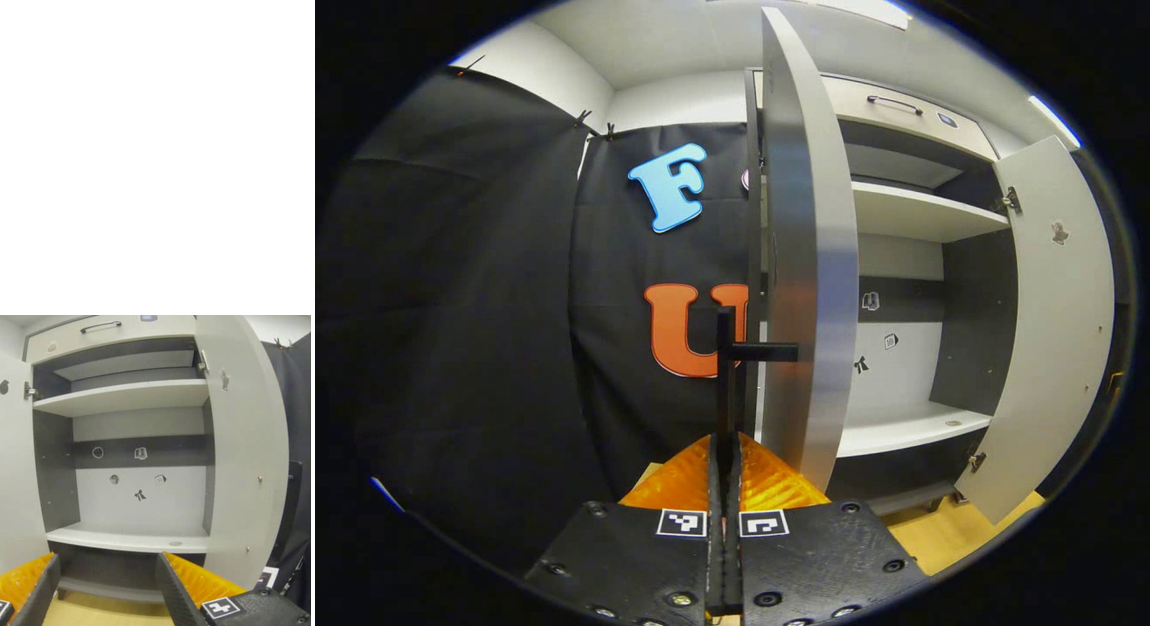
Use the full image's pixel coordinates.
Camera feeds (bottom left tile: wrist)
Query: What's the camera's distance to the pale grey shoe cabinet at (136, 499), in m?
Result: 0.80 m or so.
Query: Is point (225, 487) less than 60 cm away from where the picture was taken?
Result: yes
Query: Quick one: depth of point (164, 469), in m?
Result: It's about 0.78 m away.
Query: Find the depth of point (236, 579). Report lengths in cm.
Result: It's roughly 22 cm from the lens.
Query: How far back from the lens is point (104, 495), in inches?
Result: Depth: 32 in.
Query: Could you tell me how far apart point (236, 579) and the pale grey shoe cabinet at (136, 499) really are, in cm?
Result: Best guess: 61 cm.
